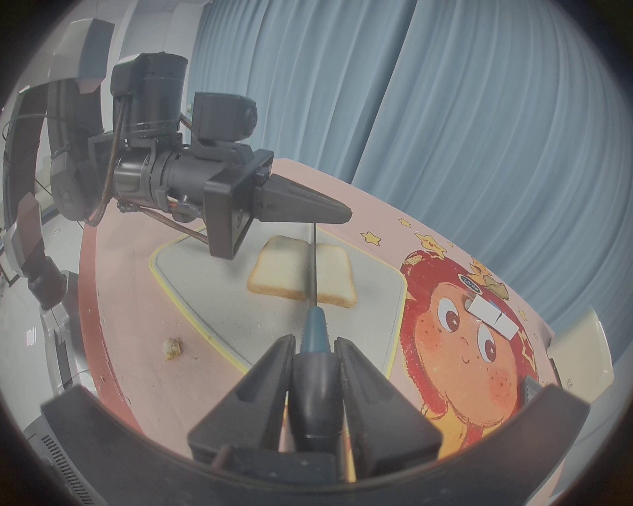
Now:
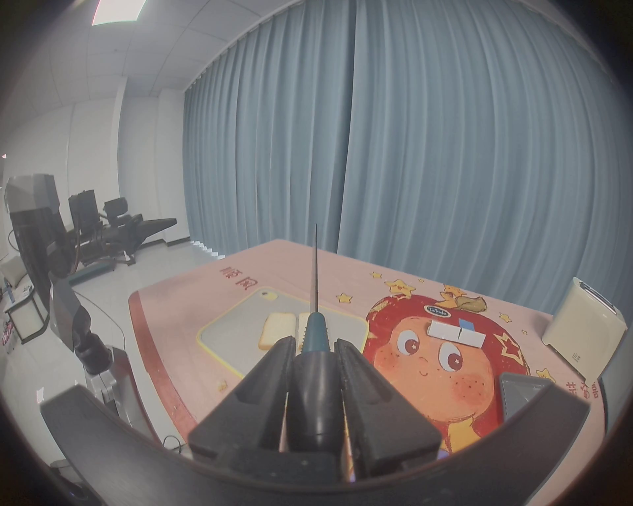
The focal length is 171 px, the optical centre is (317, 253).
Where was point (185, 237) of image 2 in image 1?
hidden
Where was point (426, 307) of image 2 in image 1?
[460, 276]
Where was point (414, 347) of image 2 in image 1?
[455, 322]
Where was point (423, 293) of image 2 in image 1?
[454, 258]
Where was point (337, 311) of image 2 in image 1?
[364, 252]
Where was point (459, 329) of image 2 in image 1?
[497, 311]
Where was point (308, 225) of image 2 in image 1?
[321, 158]
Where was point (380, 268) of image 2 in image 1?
[408, 217]
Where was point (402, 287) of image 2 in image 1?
[434, 245]
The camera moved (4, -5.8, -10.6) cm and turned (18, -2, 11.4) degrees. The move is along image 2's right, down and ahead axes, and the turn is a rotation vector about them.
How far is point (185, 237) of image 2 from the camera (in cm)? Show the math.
Same point in image 1: hidden, so can't triangulate
Depth: about 272.0 cm
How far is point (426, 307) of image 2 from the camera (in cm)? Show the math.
Same point in image 1: (460, 276)
Lens distortion: too large to triangulate
Depth: about 34.5 cm
